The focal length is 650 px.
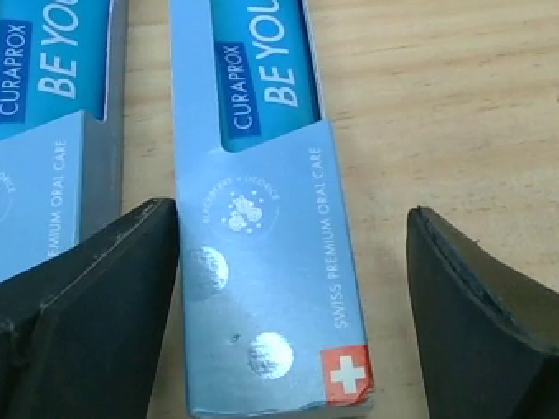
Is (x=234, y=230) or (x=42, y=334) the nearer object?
(x=42, y=334)

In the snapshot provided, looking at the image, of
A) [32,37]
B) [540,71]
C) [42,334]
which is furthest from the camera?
[540,71]

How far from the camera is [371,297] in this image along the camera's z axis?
0.549 ft

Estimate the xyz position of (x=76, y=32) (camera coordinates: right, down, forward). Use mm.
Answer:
(-54, -48, 173)

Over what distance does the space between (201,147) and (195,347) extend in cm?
4.3

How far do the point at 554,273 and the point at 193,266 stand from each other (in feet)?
0.315

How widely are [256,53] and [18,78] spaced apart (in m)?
0.059

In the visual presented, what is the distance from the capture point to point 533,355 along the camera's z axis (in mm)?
66

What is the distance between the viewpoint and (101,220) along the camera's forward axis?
0.159m

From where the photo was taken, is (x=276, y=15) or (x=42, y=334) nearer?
(x=42, y=334)

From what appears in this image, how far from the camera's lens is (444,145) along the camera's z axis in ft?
0.600

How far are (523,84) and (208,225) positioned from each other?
111mm

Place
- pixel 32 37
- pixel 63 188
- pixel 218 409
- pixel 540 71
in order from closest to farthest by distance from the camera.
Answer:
1. pixel 218 409
2. pixel 63 188
3. pixel 32 37
4. pixel 540 71

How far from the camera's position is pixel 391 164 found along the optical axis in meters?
0.181

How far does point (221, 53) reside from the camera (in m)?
0.160

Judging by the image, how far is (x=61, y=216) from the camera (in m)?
0.142

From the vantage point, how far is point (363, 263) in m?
0.171

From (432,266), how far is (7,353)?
0.237 ft

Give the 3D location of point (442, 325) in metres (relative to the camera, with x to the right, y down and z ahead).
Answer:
(0.027, 0.019, 0.109)

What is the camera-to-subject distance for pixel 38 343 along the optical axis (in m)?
0.080

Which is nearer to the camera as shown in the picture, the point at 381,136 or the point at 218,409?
the point at 218,409

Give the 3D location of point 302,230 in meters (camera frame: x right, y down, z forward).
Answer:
(0.005, 0.004, 0.132)

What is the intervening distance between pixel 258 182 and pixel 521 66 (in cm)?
10.5
